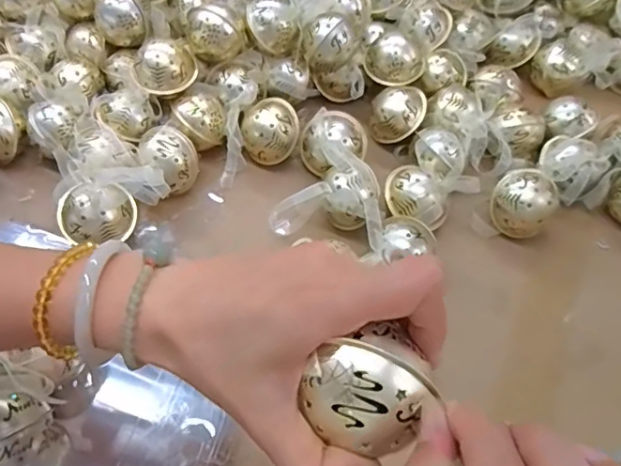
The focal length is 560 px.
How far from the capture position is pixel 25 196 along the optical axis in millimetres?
497

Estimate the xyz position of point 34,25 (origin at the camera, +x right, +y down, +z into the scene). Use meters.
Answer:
(-0.275, -0.206, 0.526)

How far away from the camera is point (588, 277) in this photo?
51.4 cm

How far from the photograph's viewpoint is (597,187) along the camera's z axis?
546mm

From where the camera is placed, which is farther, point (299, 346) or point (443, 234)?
point (443, 234)

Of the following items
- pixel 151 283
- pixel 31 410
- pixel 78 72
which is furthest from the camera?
pixel 78 72

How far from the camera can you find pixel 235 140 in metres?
0.521

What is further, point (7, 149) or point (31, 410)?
point (7, 149)

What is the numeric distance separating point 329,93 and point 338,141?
0.333ft

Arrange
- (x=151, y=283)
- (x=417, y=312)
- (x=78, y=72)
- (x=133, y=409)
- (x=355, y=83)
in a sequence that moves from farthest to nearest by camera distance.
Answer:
(x=355, y=83), (x=78, y=72), (x=133, y=409), (x=151, y=283), (x=417, y=312)

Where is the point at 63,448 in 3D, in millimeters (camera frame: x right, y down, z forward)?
(-177, 154, 392)

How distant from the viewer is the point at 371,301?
0.205 m

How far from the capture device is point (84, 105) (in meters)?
0.478

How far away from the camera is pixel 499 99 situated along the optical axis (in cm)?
56.7

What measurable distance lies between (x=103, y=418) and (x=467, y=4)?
54.4 centimetres

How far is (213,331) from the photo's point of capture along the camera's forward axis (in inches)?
8.54

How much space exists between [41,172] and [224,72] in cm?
19.8

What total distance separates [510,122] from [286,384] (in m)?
0.418

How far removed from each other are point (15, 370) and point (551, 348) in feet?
1.304

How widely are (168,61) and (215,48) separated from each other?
49 mm

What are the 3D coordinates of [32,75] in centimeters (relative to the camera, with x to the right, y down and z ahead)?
(-26.5, -14.9, 50.4)

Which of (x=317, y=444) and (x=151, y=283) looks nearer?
(x=317, y=444)

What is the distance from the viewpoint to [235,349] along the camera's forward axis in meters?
0.214
